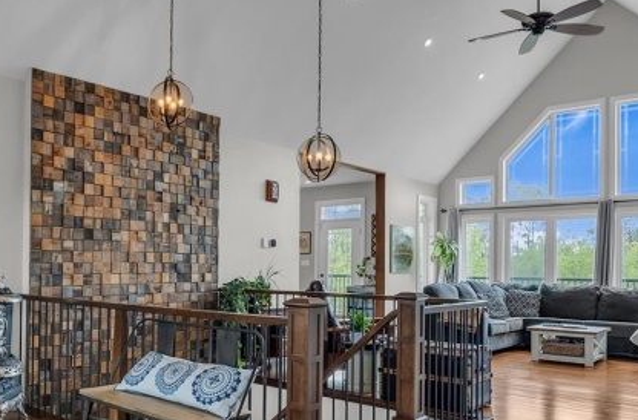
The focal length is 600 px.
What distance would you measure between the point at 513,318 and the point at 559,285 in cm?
104

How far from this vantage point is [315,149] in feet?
15.7

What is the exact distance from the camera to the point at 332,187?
42.3 ft

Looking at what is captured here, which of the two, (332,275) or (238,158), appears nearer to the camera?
(238,158)

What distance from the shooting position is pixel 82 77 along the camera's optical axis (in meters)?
5.20

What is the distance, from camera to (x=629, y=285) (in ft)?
33.0

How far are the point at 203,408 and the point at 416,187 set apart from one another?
8485 millimetres

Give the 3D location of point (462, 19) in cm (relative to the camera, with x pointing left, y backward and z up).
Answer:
(-168, -781, 228)

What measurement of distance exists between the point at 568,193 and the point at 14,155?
28.9 feet

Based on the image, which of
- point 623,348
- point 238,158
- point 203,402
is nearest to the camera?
point 203,402

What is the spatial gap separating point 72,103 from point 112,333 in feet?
7.11

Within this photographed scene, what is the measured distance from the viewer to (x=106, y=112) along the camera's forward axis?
17.9 ft

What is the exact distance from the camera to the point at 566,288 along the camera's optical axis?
9631 mm

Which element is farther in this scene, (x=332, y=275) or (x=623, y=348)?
(x=332, y=275)

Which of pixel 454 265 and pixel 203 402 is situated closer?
pixel 203 402

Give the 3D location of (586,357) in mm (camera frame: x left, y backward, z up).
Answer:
(-3236, -7693, -1855)

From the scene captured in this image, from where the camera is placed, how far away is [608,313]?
9182 millimetres

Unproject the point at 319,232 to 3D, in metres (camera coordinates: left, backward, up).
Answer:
(0.04, -12.97, -0.52)

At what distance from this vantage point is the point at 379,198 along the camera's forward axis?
9.77m

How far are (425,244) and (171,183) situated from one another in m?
6.10

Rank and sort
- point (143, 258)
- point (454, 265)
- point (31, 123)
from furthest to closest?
point (454, 265)
point (143, 258)
point (31, 123)

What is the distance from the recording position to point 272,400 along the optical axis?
5.66m

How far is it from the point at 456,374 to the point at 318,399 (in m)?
1.92
